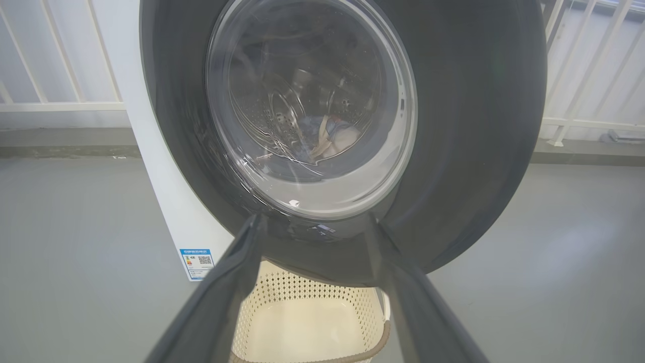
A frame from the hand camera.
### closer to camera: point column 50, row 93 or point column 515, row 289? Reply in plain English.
Depth-wise, of point column 50, row 93 and point column 515, row 289, the nearer is point column 515, row 289.

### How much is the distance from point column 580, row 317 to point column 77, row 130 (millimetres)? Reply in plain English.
Taking depth into account, point column 580, row 317 and point column 77, row 130 are 1947 mm apart.

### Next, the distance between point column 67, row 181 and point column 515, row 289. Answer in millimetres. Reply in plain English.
The direct distance between point column 67, row 181 and point column 515, row 289 works out to 1514 mm.

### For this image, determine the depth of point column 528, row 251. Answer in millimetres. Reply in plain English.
From where the picture was taken, point column 528, row 251 is about 737 mm away.

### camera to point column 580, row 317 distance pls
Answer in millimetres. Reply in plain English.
Point column 580, row 317 has a depth from the camera of 552 mm.

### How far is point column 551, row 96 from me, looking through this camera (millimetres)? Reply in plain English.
The camera depth at point column 551, row 96 is 1228 mm.

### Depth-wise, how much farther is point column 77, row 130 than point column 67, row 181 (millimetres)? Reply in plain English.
Seen from the camera, point column 77, row 130 lies further off than point column 67, row 181 by about 225 mm.

